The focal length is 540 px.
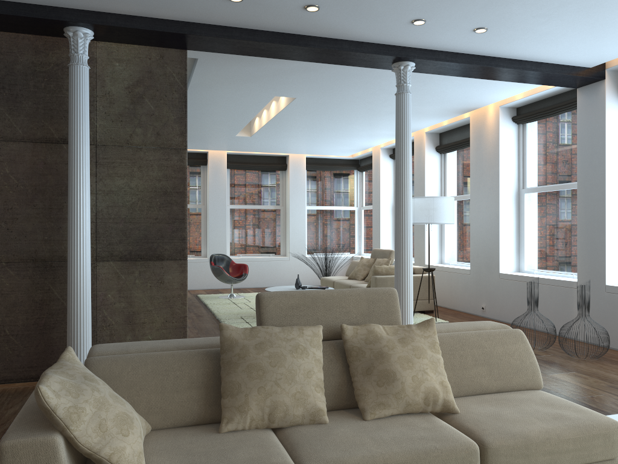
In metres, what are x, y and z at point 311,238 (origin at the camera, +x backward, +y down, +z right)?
(-12.69, 0.15, 0.05)

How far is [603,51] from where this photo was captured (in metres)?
5.20

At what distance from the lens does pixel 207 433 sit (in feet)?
7.50

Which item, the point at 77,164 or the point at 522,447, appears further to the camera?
the point at 77,164

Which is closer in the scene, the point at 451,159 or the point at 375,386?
the point at 375,386

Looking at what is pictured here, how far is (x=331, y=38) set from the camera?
483 cm

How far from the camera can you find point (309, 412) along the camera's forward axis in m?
2.39

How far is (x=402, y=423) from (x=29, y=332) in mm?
3447

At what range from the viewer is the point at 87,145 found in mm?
4366

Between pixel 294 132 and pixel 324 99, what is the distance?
7.59 ft

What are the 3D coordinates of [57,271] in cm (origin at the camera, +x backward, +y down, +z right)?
(-454, 34, -214)

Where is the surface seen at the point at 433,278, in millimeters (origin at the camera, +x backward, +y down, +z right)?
(-7631, 658, 1777)

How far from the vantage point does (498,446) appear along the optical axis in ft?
7.38

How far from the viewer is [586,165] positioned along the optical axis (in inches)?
237

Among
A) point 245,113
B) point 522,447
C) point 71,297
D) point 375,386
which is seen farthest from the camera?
point 245,113

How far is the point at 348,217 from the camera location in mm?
12968

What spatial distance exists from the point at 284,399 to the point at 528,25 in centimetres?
384

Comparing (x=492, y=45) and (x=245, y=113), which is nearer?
(x=492, y=45)

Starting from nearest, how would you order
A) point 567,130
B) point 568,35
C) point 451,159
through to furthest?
point 568,35 < point 567,130 < point 451,159

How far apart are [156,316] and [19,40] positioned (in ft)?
8.50

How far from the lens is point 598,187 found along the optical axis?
19.2 feet

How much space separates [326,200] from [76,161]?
884cm

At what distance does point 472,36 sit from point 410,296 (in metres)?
2.45
